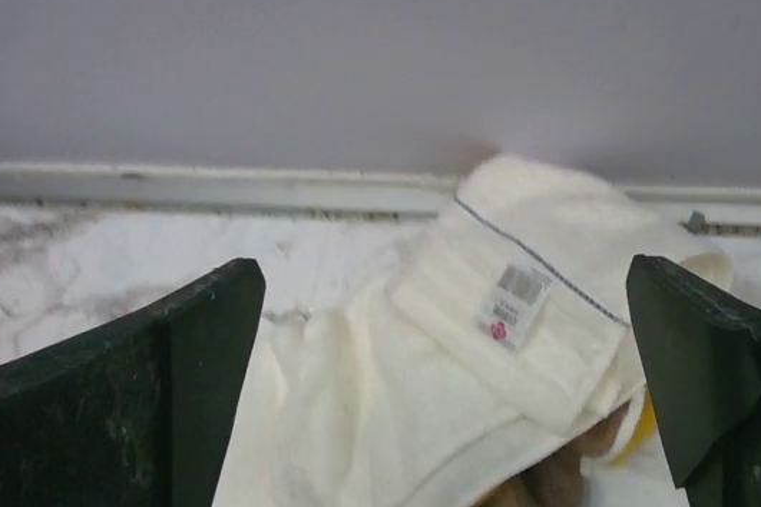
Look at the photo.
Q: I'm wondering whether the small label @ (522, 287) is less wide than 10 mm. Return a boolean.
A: False
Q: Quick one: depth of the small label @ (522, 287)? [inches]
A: Approximately 12.7 in
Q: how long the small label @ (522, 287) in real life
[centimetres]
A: Approximately 4.4 cm
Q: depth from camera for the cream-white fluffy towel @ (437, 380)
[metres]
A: Approximately 0.329 m
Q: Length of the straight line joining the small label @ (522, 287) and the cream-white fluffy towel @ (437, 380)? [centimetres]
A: Approximately 6.7 cm
